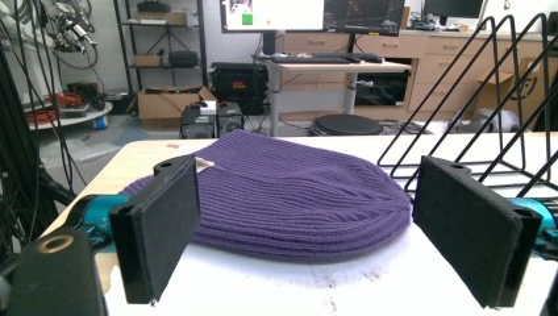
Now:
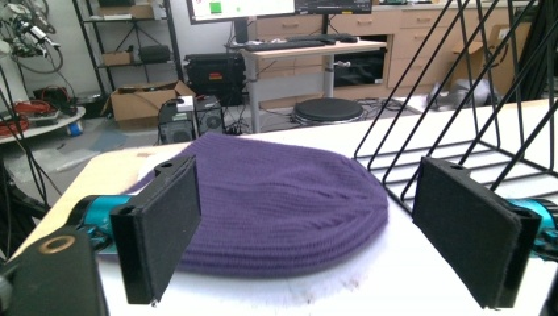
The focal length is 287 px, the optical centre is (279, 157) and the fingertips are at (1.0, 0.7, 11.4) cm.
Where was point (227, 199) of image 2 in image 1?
[255, 188]
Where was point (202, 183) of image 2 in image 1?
[232, 173]
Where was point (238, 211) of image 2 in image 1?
[266, 199]
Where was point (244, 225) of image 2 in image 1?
[272, 211]
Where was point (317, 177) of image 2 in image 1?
[342, 177]
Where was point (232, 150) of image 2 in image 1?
[260, 147]
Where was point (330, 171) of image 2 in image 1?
[355, 174]
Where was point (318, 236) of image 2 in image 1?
[343, 226]
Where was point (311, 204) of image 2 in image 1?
[336, 200]
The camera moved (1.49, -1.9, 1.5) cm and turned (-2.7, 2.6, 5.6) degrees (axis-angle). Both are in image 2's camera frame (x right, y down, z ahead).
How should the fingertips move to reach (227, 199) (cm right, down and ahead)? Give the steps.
In image 1: (255, 188)
Lens distortion: small
Without the rotation = (255, 188) rotated by (2.7, -2.6, -5.6) degrees = (244, 177)
Disparity in y = 177 - 199 = -22 px
Pixels from centre = 177 - 157 = 20 px
Depth = (focal length · move down - pixels from centre · move ahead) / disparity = (287 · (-1.9) - 20 · 1.5) / (-22) = (-545.3 - 30) / (-22) = -575.3 / (-22) = 26.1 cm
Right of the camera = (x - centre x) · depth / focal length = (227 - 279) · 26.1 / 287 = -4.7 cm
Down from the camera = (y - centre y) · depth / focal length = (199 - 157) · 26.1 / 287 = 3.8 cm
Offset = (right, down, depth) - fingertips = (-4.7, 3.8, 26.1) - (1.0, 0.7, 11.4) = (-5.7, 3.1, 14.7) cm
Would closing now pinch that exact spot? no
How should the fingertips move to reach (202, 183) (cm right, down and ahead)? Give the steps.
In image 1: (232, 173)
Lens distortion: small
Without the rotation = (232, 173) rotated by (2.7, -2.6, -5.6) degrees = (220, 165)
Disparity in x = 220 - 202 = 18 px
Pixels from centre = 220 - 279 = -59 px
Depth = (focal length · move right - pixels from centre · move ahead) / disparity = (287 · 1.49 - (-59) · 1.5) / 18 = (427.63 - (-88.5)) / 18 = 516.13 / 18 = 28.7 cm
Right of the camera = (x - centre x) · depth / focal length = (202 - 279) · 28.7 / 287 = -7.7 cm
Down from the camera = (y - centre y) · depth / focal length = (183 - 157) · 28.7 / 287 = 2.6 cm
Offset = (right, down, depth) - fingertips = (-7.7, 2.6, 28.7) - (1.0, 0.7, 11.4) = (-8.7, 1.9, 17.3) cm
Would closing now pinch that exact spot? no
